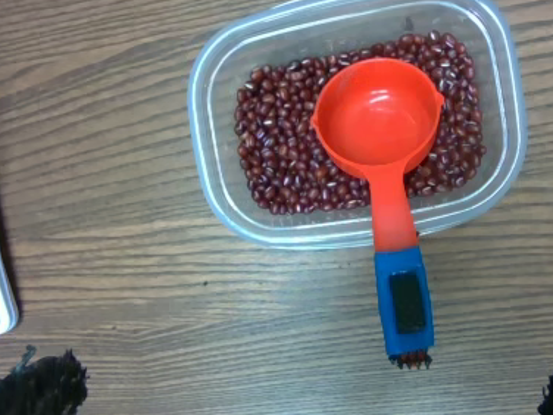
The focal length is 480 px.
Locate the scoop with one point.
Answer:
(375,114)

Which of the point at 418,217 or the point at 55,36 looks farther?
the point at 55,36

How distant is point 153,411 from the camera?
0.342 metres

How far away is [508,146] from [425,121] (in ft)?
0.160

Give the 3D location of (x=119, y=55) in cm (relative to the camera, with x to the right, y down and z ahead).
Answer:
(-10.4, -10.2, 33.0)

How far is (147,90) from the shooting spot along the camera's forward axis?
32.7cm

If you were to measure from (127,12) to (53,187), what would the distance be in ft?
0.429

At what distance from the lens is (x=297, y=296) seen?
31.2 cm

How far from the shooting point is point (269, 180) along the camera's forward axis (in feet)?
0.895

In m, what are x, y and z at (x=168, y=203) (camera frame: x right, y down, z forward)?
(-0.072, -0.002, 0.329)

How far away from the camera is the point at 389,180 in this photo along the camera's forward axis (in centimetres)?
22.4

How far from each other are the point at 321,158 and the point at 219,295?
12.0 cm

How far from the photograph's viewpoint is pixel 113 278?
0.342m

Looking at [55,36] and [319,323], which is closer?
[319,323]

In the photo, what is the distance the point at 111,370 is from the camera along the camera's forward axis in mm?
348

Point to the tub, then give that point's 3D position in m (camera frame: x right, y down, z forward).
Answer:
(219, 65), at (-0.028, -0.071, 0.242)

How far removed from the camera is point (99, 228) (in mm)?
342

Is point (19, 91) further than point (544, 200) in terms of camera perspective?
Yes

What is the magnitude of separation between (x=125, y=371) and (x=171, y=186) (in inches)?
5.34
